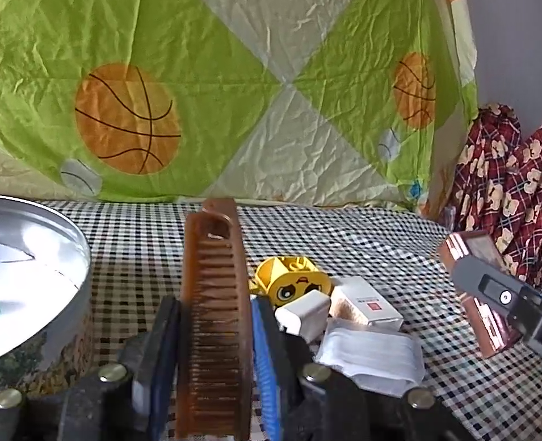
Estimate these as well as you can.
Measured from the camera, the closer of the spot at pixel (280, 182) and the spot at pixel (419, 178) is the spot at pixel (280, 182).
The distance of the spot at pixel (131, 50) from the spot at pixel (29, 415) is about 457 mm.
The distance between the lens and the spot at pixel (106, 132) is 426 mm.
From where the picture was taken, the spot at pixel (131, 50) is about 399 mm away.
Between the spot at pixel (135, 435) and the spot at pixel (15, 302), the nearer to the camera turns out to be the spot at pixel (135, 435).
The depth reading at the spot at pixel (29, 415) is 57 mm.
